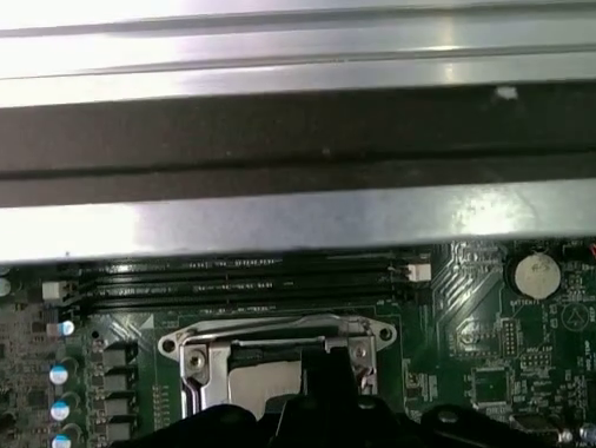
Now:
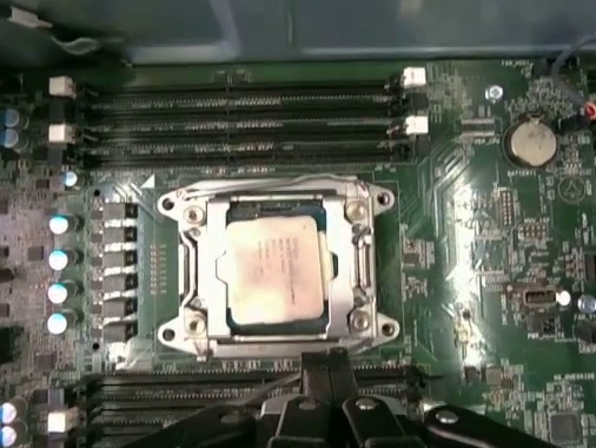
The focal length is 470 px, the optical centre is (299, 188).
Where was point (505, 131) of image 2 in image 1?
[509, 261]
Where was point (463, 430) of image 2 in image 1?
on the gripper
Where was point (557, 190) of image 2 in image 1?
[560, 318]
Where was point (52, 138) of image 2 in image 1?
[46, 293]
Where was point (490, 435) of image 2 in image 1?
on the gripper
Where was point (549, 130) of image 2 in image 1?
[553, 262]
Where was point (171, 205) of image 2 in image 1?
[171, 346]
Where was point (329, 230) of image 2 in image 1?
hidden
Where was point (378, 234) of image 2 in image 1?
[380, 370]
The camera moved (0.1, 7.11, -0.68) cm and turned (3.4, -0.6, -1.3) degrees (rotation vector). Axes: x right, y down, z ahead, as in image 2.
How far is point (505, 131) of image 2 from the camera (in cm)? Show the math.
Same point in image 1: (509, 261)
Lens distortion: small
With the camera's turn undone = (509, 261) rotated by (-3.4, 0.6, 1.3) degrees = (515, 295)
Shift in y = 295 - 131 = 164 px
Pixels from centre = 295 - 188 = 107 px
Depth = (focal length * move down - pixels from centre * move ahead) / shift = (470 * 7.11 - 107 * (-0.68)) / 164 = (3341.7 - (-72.76)) / 164 = 3414.46 / 164 = 20.8 cm
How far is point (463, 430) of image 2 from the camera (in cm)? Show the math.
Same point in image 1: it moves with the camera, so can't triangulate
Estimated depth ~ 10.2 cm
